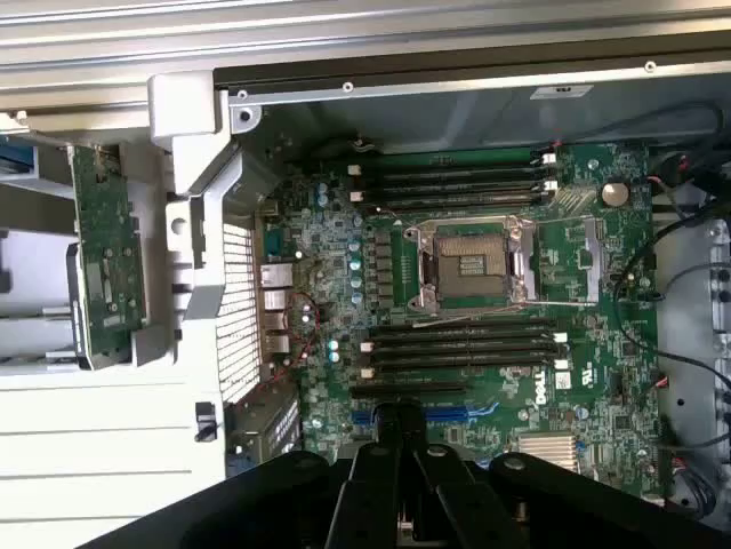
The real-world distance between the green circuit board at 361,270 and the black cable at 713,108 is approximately 25.0 cm.
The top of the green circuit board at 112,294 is 8.0 cm above the table.
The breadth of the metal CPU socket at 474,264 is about 5.5 cm.
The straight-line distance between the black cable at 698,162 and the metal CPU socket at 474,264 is 17.3 cm.
